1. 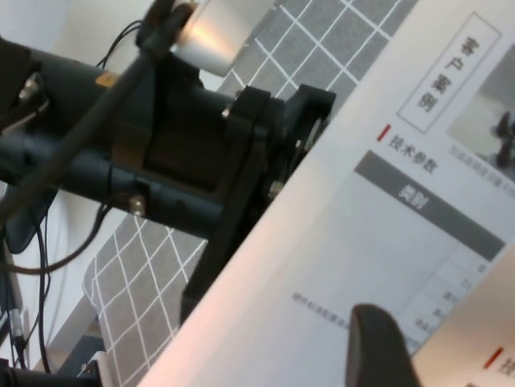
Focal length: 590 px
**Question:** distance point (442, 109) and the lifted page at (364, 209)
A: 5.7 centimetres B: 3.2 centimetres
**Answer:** B

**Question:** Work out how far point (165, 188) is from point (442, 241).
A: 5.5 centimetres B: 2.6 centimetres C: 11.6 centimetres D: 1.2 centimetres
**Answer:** C

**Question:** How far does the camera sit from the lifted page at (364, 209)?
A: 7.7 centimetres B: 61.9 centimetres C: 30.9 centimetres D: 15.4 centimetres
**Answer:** D

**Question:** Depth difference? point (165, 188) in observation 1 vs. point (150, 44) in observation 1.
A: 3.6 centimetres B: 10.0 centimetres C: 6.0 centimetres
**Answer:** C

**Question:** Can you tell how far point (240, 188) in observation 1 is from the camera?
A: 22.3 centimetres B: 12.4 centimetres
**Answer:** A

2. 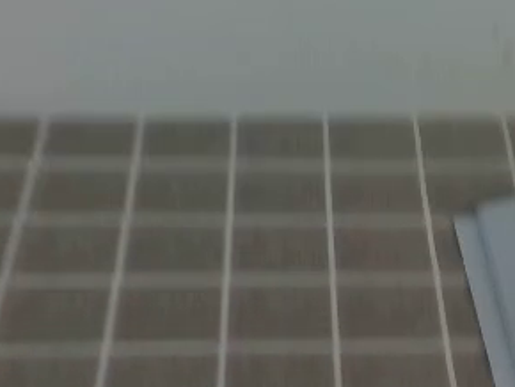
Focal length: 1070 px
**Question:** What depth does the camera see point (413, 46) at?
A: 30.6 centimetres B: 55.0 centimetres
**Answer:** B

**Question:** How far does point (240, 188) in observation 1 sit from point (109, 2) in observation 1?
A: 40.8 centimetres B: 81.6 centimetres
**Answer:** B

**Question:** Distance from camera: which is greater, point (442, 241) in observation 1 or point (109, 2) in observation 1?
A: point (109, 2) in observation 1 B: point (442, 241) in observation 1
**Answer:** A

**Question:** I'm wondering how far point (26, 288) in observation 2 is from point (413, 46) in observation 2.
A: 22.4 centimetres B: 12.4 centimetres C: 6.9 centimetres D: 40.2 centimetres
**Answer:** A

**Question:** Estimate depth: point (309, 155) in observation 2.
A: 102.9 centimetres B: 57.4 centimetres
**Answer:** B

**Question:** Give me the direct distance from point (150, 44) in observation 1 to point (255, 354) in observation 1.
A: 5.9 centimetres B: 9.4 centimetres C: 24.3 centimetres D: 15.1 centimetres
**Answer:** B

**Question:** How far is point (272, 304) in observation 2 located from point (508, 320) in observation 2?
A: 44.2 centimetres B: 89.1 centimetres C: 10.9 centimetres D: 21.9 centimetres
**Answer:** C

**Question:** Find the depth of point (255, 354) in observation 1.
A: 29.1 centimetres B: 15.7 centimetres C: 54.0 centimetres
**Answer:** B

